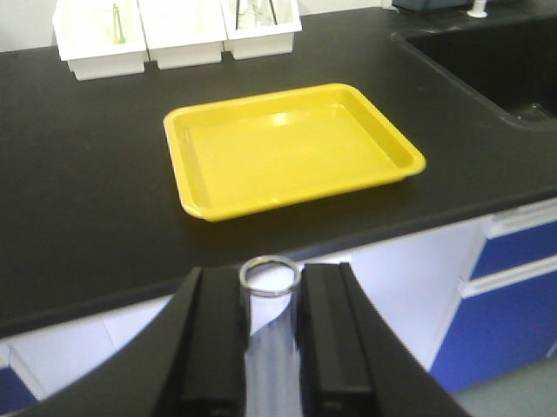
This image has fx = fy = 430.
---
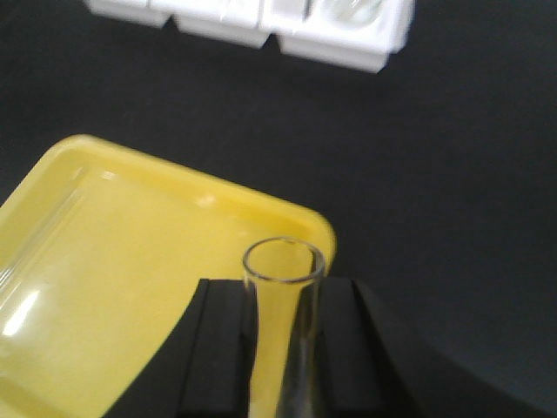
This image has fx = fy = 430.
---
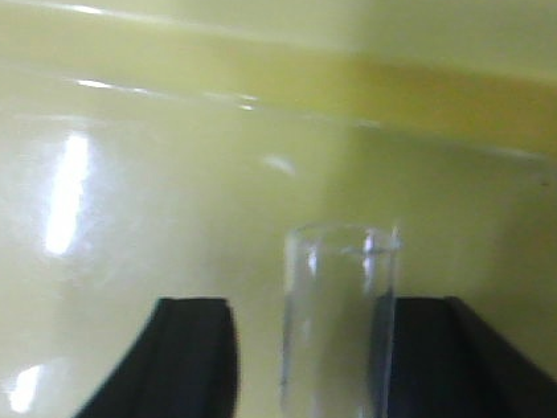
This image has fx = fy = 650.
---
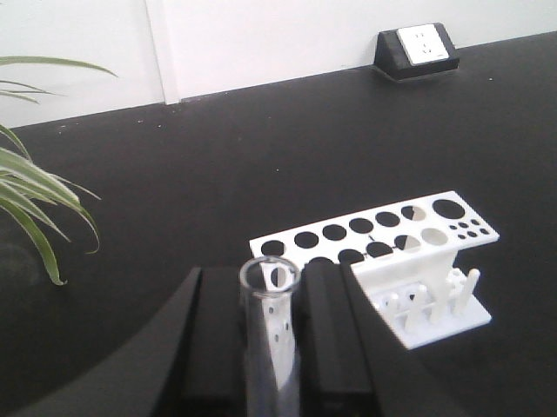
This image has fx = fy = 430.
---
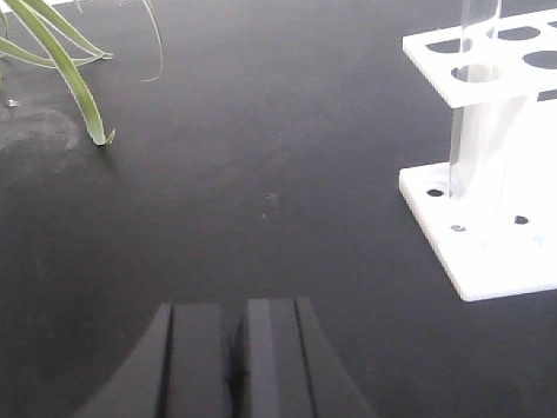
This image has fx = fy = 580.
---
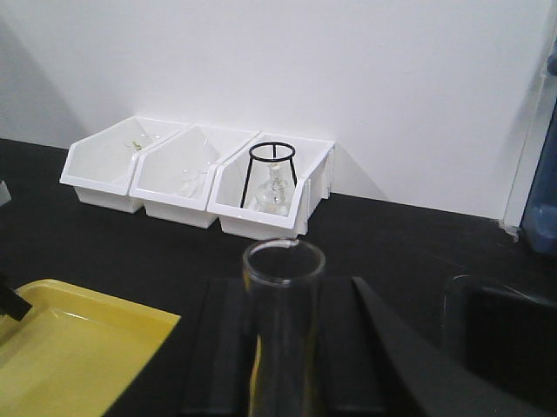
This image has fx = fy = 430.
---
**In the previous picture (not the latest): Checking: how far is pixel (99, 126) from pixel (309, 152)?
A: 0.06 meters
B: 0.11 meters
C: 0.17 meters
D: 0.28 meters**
C

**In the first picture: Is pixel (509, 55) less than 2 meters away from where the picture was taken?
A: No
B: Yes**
B

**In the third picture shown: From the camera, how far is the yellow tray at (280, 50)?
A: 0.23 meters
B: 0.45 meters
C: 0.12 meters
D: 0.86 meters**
C

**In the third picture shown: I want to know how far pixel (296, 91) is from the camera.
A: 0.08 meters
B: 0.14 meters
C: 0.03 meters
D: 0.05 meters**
B

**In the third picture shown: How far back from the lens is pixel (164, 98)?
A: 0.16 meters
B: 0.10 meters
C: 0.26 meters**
A

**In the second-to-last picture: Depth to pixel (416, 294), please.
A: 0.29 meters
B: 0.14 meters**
A

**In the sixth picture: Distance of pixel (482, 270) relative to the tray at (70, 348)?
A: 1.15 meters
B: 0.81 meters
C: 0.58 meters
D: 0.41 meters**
C

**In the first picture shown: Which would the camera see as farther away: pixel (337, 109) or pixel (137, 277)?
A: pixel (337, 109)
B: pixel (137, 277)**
A

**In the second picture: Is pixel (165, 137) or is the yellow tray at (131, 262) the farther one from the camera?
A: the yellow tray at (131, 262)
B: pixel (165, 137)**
B

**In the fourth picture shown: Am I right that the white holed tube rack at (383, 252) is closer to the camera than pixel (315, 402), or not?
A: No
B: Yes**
A

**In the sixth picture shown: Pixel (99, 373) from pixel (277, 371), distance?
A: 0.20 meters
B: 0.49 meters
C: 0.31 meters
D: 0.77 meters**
B

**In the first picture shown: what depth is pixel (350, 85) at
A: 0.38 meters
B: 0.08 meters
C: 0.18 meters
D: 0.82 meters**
D

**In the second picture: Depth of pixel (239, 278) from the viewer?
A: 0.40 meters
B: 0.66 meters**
A

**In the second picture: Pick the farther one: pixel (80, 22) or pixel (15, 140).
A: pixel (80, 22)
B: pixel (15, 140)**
A

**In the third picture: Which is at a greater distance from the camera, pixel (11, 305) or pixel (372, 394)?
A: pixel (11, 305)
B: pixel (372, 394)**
A

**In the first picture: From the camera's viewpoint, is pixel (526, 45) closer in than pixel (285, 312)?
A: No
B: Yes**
A

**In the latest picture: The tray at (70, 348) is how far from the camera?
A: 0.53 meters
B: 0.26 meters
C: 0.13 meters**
A

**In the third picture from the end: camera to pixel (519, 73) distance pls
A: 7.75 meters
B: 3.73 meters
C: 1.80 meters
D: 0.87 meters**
D

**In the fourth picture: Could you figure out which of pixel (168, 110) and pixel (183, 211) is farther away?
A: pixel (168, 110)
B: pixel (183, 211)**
A

